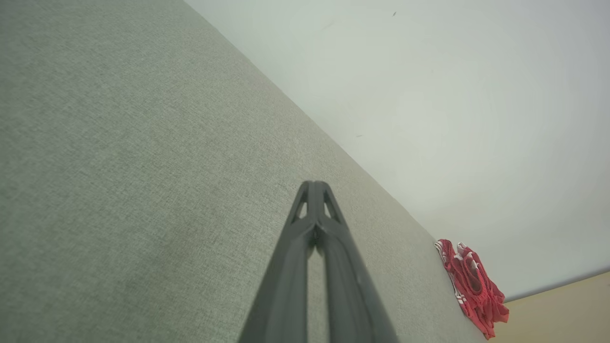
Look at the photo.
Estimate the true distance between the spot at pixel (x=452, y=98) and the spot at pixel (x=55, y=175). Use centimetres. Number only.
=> 74.4
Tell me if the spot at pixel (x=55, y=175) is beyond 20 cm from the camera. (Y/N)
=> N
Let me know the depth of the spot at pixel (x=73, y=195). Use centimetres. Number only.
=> 13.3
